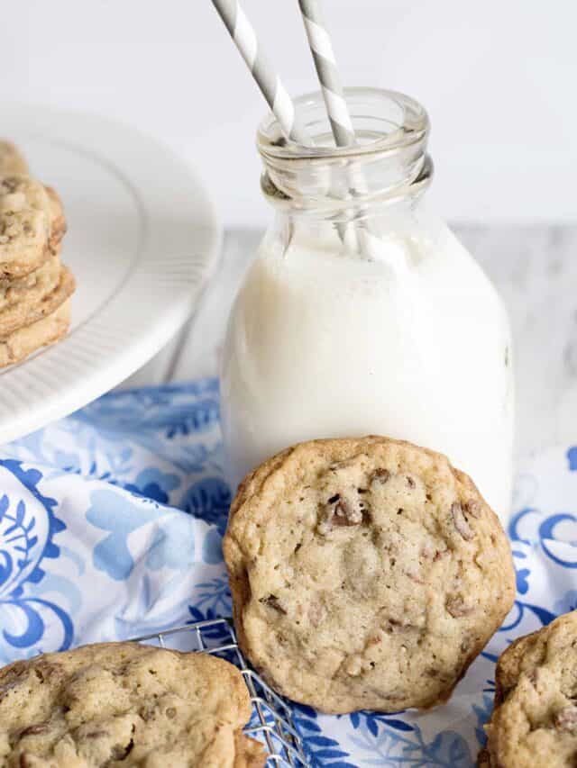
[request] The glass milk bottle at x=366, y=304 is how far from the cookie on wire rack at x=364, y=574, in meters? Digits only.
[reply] 0.067
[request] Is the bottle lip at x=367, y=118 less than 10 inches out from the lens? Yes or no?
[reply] no
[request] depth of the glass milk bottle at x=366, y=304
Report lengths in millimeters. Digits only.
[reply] 437
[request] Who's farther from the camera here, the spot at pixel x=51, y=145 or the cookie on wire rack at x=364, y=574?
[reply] spot at pixel x=51, y=145
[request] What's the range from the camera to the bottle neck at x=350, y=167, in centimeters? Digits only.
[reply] 42.3
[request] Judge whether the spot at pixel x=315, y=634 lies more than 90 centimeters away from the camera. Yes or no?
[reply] no
